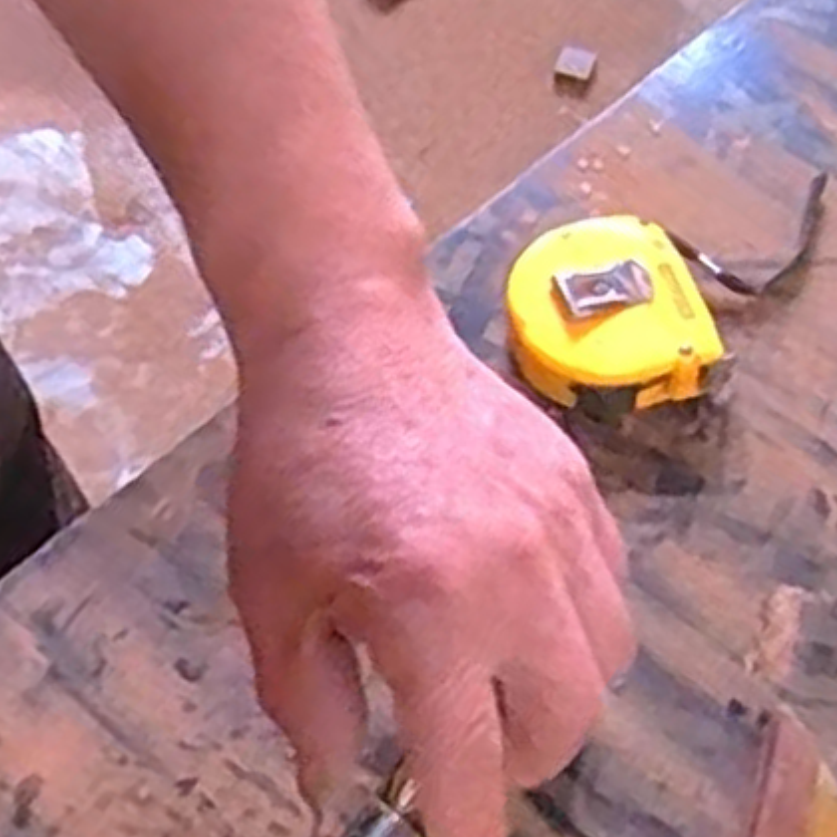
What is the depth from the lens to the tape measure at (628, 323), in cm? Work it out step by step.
Edge pixels: (507, 338), (723, 340)
True span parallel to the image plane ≈ 7.7 cm
Span in the image = sqrt((723 - 507)^2 + (340 - 338)^2) = 216 px
Focal length ≈ 1350 px
Depth = focal length * true span / span in the image = 1350 * 7.7 / 216 = 48.1 cm
